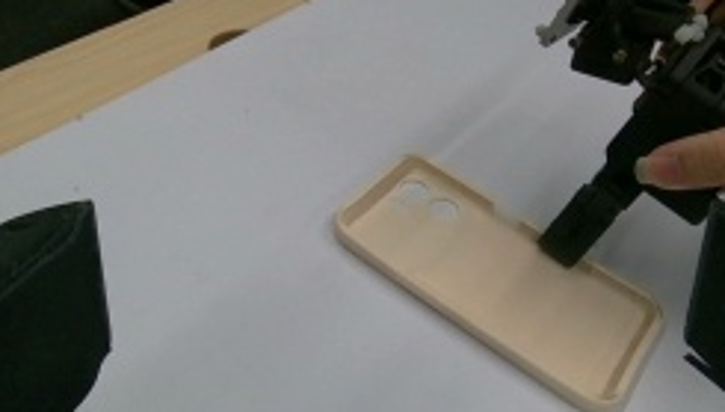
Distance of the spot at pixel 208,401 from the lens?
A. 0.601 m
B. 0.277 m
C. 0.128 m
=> B.
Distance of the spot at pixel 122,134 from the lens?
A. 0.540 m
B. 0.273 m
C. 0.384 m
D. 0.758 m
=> C.
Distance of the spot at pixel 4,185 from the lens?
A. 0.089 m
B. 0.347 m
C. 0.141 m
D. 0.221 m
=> B.
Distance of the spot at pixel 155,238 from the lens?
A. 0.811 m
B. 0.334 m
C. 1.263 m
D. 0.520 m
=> B.
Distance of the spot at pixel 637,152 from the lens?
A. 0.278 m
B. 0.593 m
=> A.
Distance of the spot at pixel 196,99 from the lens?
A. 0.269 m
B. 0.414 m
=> B.
